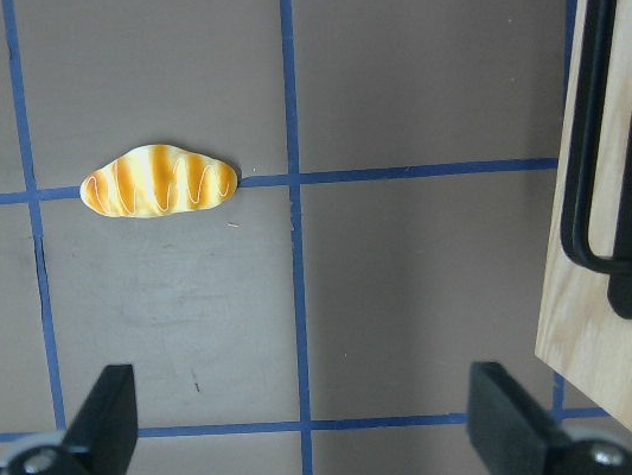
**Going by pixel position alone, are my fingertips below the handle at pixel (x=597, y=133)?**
Yes.

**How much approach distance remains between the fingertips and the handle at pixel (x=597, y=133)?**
~109 mm.

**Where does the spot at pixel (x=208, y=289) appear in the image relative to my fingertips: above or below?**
Above.

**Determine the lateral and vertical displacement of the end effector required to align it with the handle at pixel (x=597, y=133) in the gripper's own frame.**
Right by 137 mm / up by 65 mm.

